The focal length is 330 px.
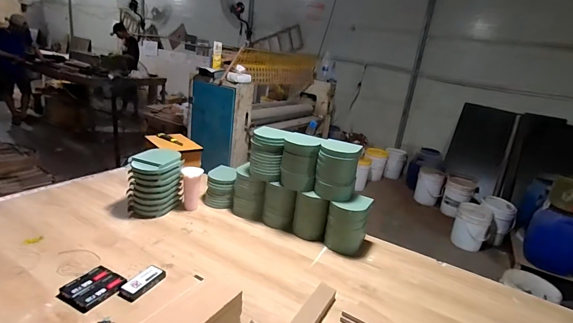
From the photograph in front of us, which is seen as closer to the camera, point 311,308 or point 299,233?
point 311,308

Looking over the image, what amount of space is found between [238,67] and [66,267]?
6.287ft

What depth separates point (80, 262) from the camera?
1.02 metres

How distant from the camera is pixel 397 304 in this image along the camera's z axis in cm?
100.6

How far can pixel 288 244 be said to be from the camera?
4.195 ft

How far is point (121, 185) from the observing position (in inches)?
61.96

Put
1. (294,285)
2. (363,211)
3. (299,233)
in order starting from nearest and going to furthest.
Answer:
(294,285)
(363,211)
(299,233)

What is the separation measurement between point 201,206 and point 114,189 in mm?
406

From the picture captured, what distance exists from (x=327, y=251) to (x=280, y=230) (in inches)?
8.78

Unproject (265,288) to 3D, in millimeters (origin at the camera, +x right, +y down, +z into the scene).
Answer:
(-67, 400, 1034)

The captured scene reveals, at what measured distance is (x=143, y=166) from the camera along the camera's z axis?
1.28m

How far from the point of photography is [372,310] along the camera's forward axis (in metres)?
0.98

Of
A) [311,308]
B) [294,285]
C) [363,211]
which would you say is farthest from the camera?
[363,211]

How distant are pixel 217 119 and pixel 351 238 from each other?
177.7 centimetres

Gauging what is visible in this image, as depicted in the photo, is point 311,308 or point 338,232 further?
point 338,232

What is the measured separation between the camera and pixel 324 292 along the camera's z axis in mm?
1002

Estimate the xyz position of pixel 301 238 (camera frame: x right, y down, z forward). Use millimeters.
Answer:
(61, 315, 1340)

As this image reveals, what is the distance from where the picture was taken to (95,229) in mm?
1187

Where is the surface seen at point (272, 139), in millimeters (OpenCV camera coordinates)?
(-57, -90, 1327)

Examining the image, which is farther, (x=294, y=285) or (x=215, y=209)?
(x=215, y=209)

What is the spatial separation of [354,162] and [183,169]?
2.279 feet

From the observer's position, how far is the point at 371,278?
112.4 centimetres

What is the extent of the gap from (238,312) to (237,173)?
0.71m
